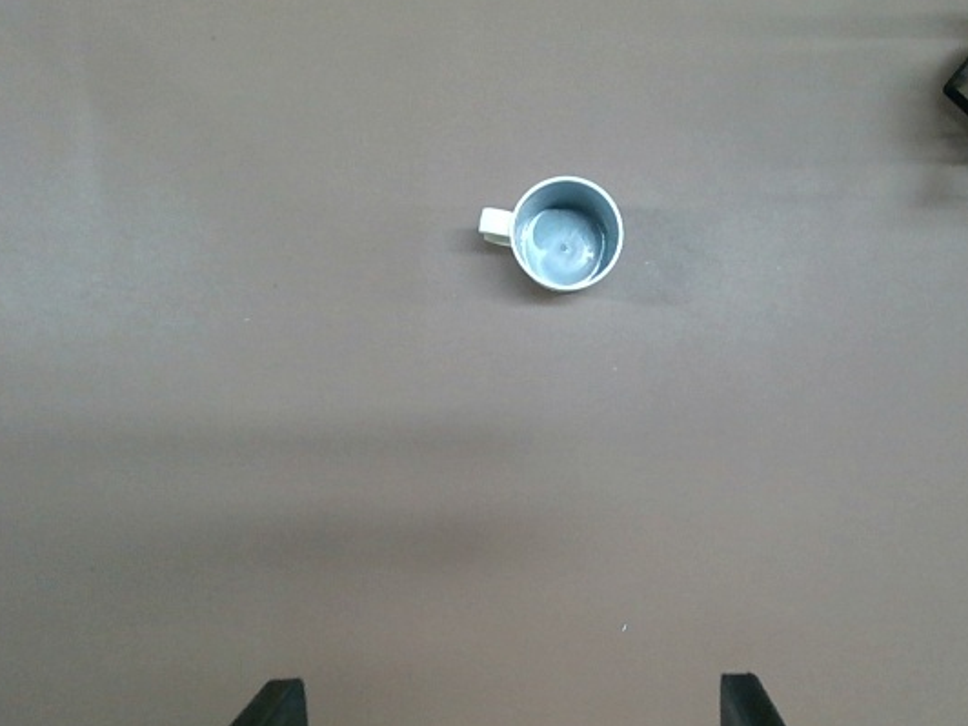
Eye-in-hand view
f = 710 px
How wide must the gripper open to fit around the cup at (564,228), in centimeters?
Roughly 9.0 cm.
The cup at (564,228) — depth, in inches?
The cup at (564,228) sits about 23.5 in away.
